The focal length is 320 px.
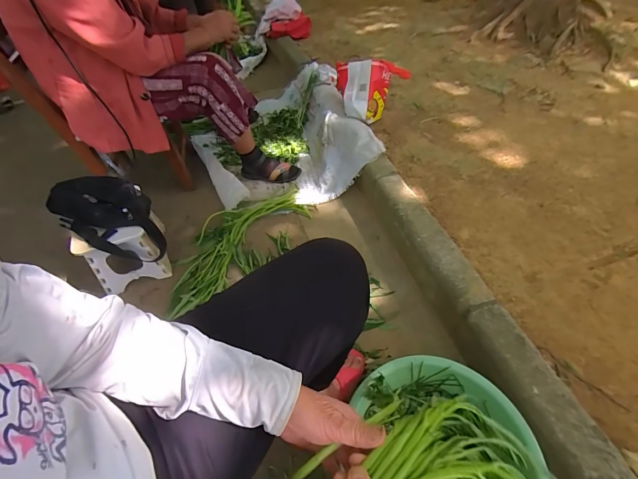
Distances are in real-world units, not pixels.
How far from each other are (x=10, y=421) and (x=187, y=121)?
4.906 ft

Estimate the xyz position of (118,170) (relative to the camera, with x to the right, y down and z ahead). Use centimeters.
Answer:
(-73.3, -25.2, 116.0)

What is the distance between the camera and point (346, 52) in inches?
72.44

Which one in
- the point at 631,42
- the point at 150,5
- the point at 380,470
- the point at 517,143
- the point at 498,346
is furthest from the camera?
the point at 631,42

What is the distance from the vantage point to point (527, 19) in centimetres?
177.8

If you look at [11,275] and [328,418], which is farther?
[328,418]

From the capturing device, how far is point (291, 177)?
4.024ft

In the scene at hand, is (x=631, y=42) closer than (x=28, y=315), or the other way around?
(x=28, y=315)

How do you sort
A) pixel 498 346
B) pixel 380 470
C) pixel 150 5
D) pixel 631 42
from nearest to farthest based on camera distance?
pixel 380 470 → pixel 498 346 → pixel 150 5 → pixel 631 42

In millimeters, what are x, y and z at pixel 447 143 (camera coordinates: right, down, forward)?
(497, -370, 1234)

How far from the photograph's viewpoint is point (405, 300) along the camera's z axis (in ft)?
2.954

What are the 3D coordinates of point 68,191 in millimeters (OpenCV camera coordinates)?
(-646, -124, 821)

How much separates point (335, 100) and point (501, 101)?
0.757 metres

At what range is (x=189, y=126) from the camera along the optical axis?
1.489 m

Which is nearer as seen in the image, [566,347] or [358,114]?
[566,347]

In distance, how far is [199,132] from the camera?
150.4 cm

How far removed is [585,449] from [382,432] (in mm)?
473

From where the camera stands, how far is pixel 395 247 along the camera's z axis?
3.237 ft

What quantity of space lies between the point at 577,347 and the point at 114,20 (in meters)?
1.356

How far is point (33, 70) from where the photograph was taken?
2.810 ft

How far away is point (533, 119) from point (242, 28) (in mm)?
1205

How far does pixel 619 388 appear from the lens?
0.659m

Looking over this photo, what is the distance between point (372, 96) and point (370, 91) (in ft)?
0.073
